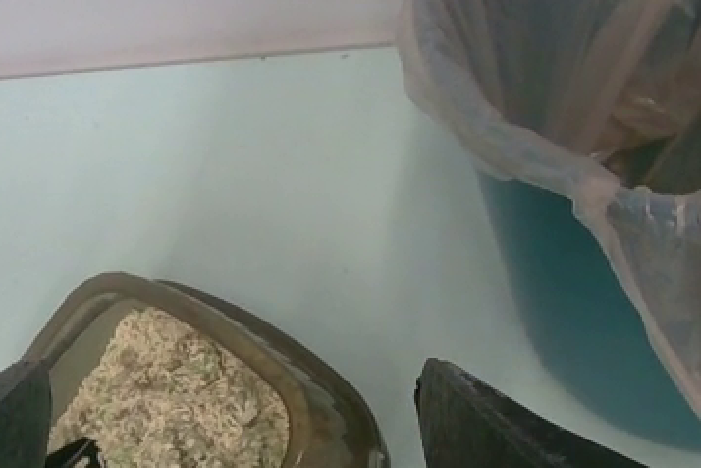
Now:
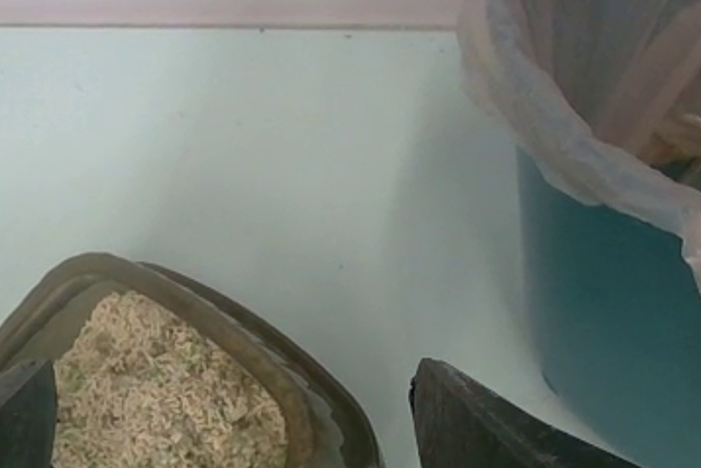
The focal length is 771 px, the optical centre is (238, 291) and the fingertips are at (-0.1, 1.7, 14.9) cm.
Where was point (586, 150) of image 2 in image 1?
[495, 133]
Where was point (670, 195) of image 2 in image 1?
[565, 163]
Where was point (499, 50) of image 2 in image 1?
[424, 53]
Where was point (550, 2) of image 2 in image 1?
[484, 8]
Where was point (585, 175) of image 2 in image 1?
[496, 154]
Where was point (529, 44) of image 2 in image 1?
[457, 46]
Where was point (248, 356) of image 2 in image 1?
[257, 360]
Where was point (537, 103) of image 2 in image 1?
[453, 96]
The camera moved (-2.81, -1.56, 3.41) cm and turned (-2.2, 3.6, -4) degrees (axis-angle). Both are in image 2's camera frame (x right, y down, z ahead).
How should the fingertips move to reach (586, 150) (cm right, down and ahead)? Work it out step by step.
In image 1: (495, 133)
Lens distortion: small
Corrected for the turn = (495, 133) rotated by (2.2, -3.6, 4) degrees = (455, 122)
Disparity in x = 455 − 586 = -131 px
Pixels from centre = 455 − 238 = 217 px
Depth = (focal length × move right − pixels from centre × move ahead) / disparity = (771 × (-2.81) − 217 × 3.41) / (-131) = (-2166.51 − 739.97) / (-131) = -2906.48 / (-131) = 22.2 cm
Right of the camera = (x − centre x) × depth / focal length = (586 − 238) × 22.2 / 771 = 10.0 cm
Down from the camera = (y − centre y) × depth / focal length = (150 − 291) × 22.2 / 771 = -4.1 cm
Offset = (right, down, depth) − fingertips = (10.0, -4.1, 22.2) − (-0.1, 1.7, 14.9) = (10.1, -5.8, 7.3) cm
Is that point where the fingertips would close? no
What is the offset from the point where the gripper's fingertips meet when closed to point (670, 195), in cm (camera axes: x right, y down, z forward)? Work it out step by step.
In image 1: (565, 163)
Lens distortion: small
Corrected for the turn = (565, 163) rotated by (2.2, -3.6, 4) degrees = (520, 157)
Disparity in x = 520 − 670 = -150 px
Pixels from centre = 520 − 238 = 282 px
Depth = (focal length × move right − pixels from centre × move ahead) / disparity = (771 × (-2.81) − 282 × 3.41) / (-150) = (-2166.51 − 961.62) / (-150) = -3128.13 / (-150) = 20.9 cm
Right of the camera ≈ 11.9 cm
Down from the camera ≈ -2.6 cm
Offset = (right, down, depth) − fingertips = (11.9, -2.6, 20.9) − (-0.1, 1.7, 14.9) = (12.0, -4.3, 6.0) cm
Is that point where the fingertips would close? no
